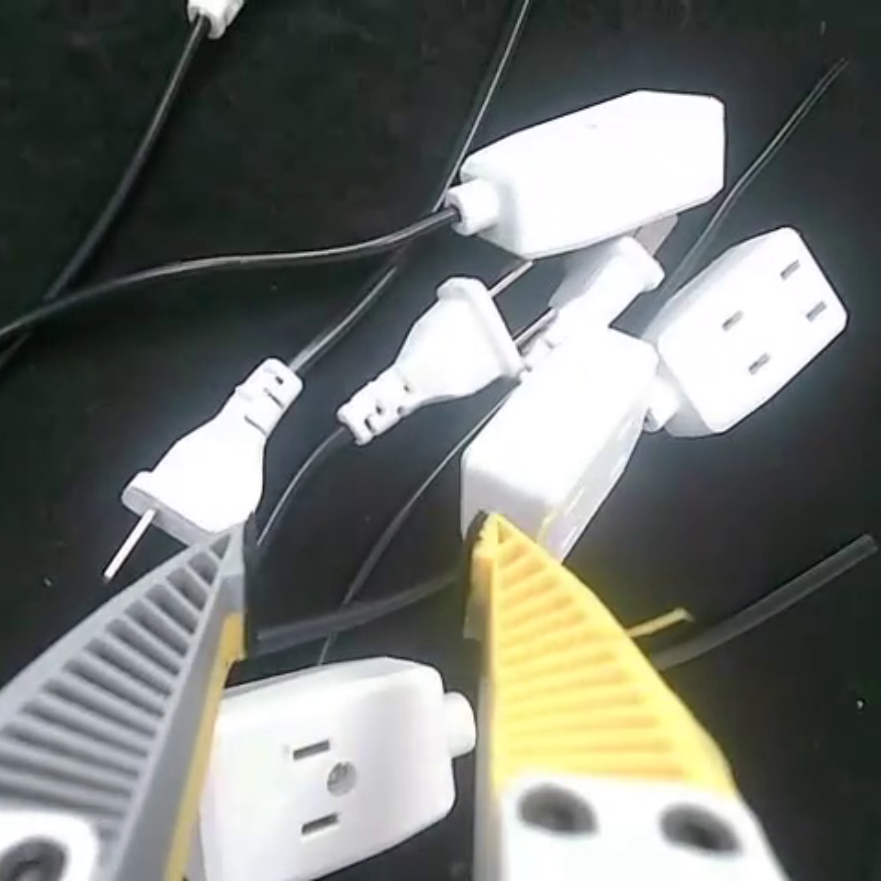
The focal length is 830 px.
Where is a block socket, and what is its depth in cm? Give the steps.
Pixel: (744, 331)
Edges: (686, 286), (776, 392)
Size in the image = sqrt((776 - 686)^2 + (392 - 286)^2) = 139 px
Real size ≈ 3.2 cm
Depth = focal length * real size / size in the image = 830 * 3.2 / 139 = 19.1 cm
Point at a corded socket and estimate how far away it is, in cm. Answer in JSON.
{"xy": [597, 175], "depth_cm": 16.7}
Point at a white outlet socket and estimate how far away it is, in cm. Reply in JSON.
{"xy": [323, 773], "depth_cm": 13.8}
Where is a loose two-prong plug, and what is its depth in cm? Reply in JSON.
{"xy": [202, 485], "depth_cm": 15.1}
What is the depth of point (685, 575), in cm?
20.1
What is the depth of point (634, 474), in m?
0.199
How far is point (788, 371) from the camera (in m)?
0.192
